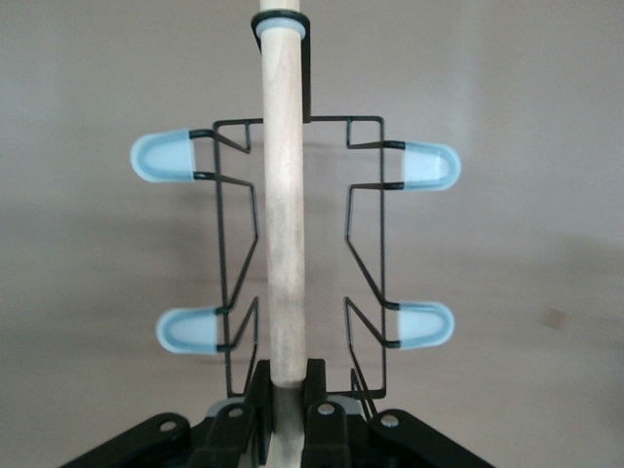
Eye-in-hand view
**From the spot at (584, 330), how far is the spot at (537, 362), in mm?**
about 72 mm

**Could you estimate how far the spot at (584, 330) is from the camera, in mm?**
about 471 mm

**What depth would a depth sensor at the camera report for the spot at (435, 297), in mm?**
about 441 mm

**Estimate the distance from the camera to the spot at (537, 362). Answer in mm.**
about 470 mm

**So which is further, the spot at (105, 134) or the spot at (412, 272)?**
the spot at (412, 272)

